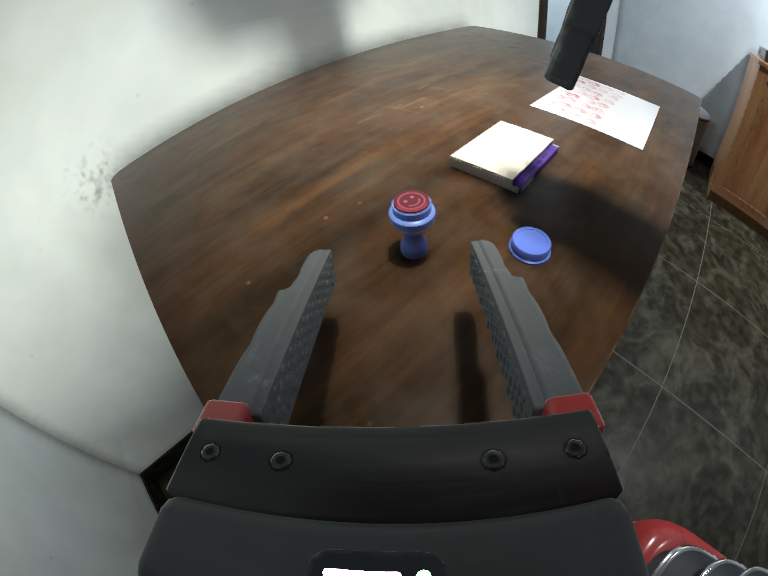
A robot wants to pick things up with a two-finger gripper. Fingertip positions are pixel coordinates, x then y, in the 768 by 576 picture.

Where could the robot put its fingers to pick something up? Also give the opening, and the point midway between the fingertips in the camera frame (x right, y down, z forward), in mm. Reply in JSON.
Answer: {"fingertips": [[363, 240], [464, 238]], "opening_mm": 65, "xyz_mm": [19, -31, 223]}

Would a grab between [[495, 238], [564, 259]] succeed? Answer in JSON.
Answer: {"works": true}

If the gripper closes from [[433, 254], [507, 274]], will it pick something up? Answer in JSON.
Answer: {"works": false, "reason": "misses"}

